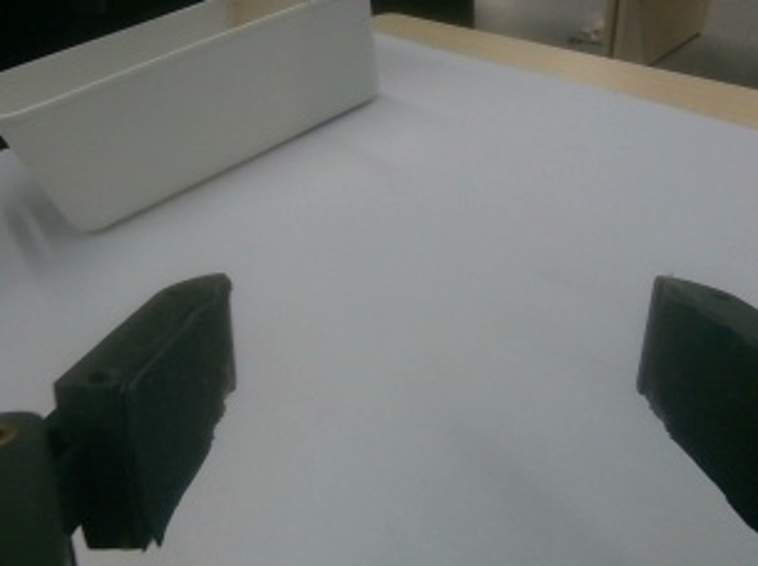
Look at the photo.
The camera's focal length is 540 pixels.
(1) How long does the white bin measure from end to end, in mm?
Solution: 258 mm, roughly.
(2) i need the depth for the white bin
(in mm)
Solution: About 344 mm.
